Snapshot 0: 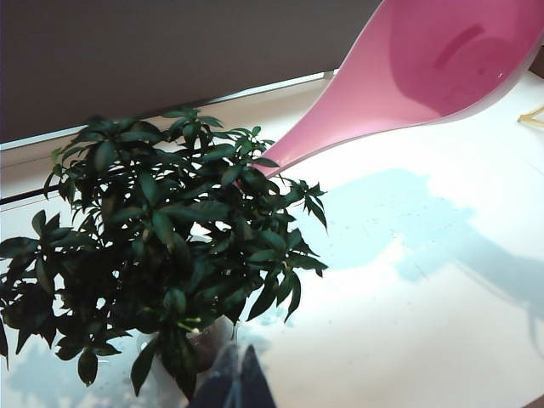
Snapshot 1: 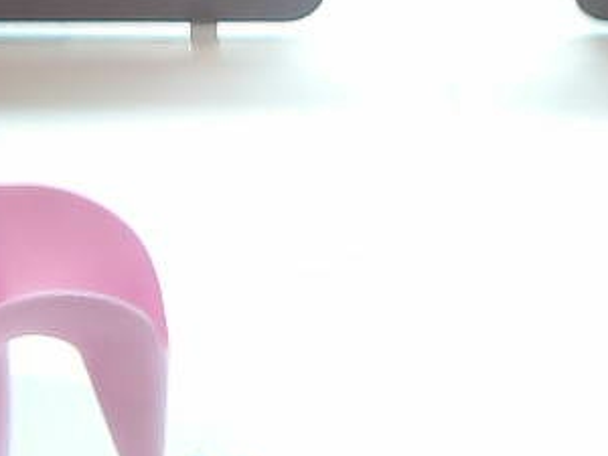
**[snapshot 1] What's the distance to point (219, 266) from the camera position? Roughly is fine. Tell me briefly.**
23 inches, roughly.

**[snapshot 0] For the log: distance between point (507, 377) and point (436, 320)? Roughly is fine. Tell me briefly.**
~4 inches

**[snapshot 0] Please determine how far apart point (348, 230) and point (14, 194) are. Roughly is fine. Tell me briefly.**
It's about 22 inches.

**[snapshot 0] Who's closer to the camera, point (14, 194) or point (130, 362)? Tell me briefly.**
Point (130, 362) is nearer the lens.

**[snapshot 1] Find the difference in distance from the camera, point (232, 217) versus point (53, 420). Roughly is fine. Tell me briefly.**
Around 4 inches, I think.

